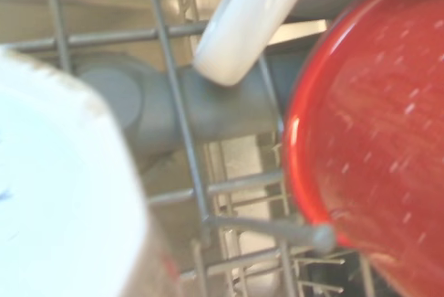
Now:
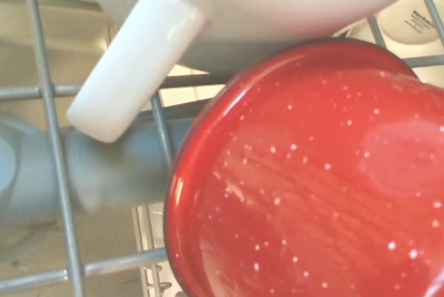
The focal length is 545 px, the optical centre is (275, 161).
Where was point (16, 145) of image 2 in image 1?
[140, 82]
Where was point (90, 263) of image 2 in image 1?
[210, 185]
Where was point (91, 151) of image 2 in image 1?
[204, 86]
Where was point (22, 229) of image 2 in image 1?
[147, 158]
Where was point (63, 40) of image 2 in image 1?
out of view
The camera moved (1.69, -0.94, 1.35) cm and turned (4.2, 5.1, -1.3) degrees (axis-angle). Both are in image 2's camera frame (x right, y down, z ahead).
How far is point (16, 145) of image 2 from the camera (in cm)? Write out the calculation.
In image 1: (140, 82)
Lens distortion: small
Without the rotation = (140, 82) rotated by (-4.2, -5.1, 1.3) degrees = (90, 117)
Shift in x = 90 - 16 = 74 px
Pixels from centre = 90 - 275 = -185 px
Depth = (focal length · move right - pixels from centre · move ahead) / shift = (545 · 1.69 - (-185) · 1.35) / 74 = (921.05 - (-249.75)) / 74 = 1170.8 / 74 = 15.8 cm
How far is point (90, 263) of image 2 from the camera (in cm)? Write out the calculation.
In image 1: (210, 185)
Lens distortion: small
Without the rotation = (210, 185) rotated by (-4.2, -5.1, 1.3) degrees = (159, 224)
Shift in x = 159 - 90 = 69 px
Pixels from centre = 159 - 275 = -116 px
Depth = (focal length · move right - pixels from centre · move ahead) / shift = (545 · 1.69 - (-116) · 1.35) / 69 = (921.05 - (-156.6)) / 69 = 1077.65 / 69 = 15.6 cm
